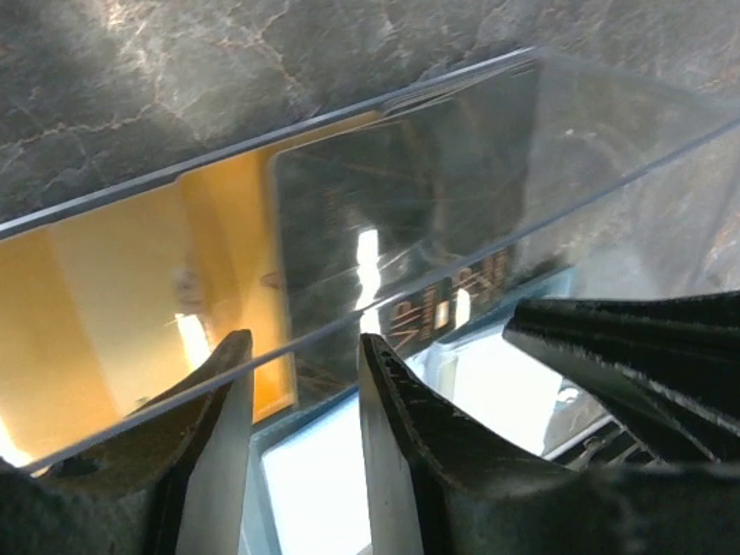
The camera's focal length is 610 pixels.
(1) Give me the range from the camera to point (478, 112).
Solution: 17.7 centimetres
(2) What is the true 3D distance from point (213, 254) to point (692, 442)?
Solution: 11.8 centimetres
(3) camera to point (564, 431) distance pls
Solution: 32.0 centimetres
